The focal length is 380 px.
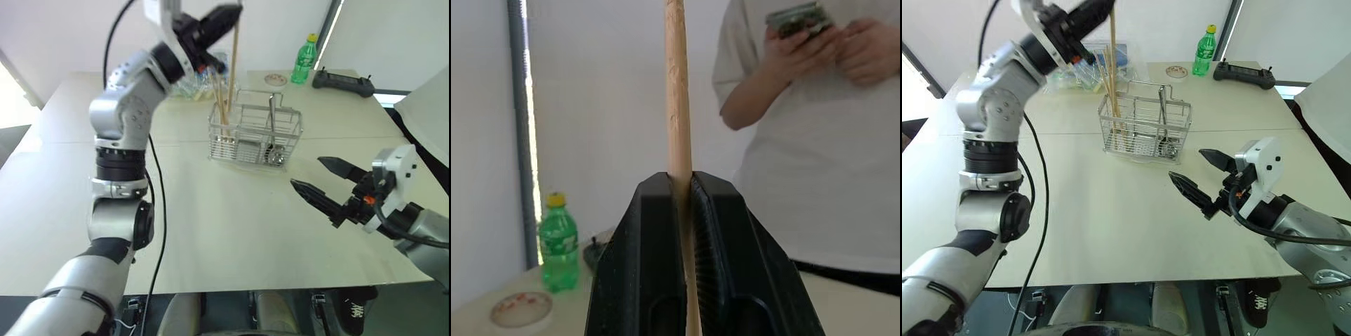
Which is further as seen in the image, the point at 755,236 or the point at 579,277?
the point at 579,277

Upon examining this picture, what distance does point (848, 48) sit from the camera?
610mm

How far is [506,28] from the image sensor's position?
0.818 m

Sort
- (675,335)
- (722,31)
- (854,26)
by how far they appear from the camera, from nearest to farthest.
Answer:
(675,335), (854,26), (722,31)

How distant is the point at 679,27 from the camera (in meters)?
0.095

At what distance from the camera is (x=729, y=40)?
0.837 metres

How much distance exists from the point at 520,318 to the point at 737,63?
65.0 centimetres

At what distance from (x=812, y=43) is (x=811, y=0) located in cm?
18.7

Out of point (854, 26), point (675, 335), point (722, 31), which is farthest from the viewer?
point (722, 31)

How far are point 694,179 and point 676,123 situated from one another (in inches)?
0.58

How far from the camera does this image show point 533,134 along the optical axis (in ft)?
3.048

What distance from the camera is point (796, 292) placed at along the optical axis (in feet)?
0.216

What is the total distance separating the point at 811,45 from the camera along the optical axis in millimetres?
575

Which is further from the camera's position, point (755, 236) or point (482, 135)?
point (482, 135)

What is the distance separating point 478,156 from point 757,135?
0.620m

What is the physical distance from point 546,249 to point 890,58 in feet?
2.055

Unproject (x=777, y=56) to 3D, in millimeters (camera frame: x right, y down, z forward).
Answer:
(165, -184, 629)

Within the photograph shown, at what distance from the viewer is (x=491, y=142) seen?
84.3 centimetres

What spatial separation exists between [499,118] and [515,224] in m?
0.283

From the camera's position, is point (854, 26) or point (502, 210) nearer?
point (854, 26)

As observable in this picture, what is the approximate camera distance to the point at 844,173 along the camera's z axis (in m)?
0.705

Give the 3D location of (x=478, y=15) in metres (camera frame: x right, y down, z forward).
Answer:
(-0.422, -0.330, 0.764)

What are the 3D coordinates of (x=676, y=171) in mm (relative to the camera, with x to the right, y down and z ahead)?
(0, 1, 95)
